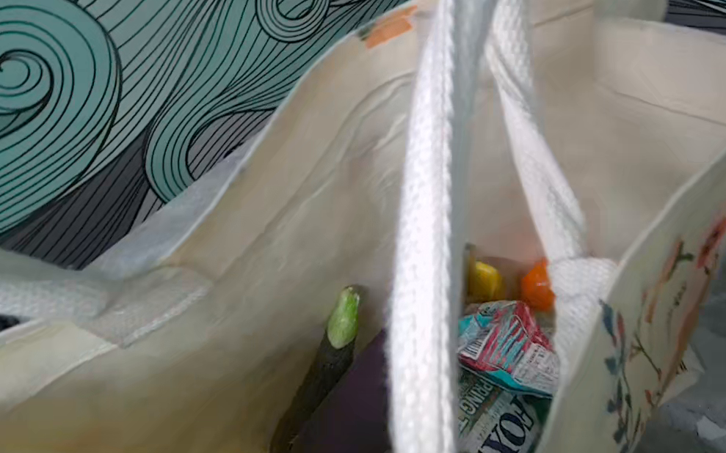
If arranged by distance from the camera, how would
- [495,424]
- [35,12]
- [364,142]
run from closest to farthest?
[364,142] → [495,424] → [35,12]

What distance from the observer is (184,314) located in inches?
8.44

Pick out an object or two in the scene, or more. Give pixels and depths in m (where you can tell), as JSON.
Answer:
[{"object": "teal-red packet", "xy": [509, 347], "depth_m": 0.323}, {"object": "green packet", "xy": [509, 433], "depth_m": 0.312}, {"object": "banana", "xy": [487, 281]}, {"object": "eggplant", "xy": [334, 450]}, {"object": "orange", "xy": [538, 285]}]

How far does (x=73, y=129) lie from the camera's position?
0.58 meters

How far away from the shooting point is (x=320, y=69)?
0.667 feet

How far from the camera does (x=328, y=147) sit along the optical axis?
222mm

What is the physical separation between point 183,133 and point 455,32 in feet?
2.05

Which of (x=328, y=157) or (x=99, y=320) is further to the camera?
(x=328, y=157)

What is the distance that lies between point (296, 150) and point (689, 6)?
20.35 inches

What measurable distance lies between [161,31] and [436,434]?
0.60 metres

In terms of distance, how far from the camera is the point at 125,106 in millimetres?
601

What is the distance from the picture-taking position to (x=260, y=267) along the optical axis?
0.748 ft

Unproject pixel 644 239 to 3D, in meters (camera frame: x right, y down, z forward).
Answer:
(0.073, 0.003, 0.121)

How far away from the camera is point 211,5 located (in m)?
0.59

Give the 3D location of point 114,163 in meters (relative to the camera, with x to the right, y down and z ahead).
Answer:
(-0.290, -0.073, 0.629)

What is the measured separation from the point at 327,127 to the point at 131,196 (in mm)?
524

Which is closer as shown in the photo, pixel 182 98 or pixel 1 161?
pixel 1 161

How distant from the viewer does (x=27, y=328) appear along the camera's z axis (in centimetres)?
18.1
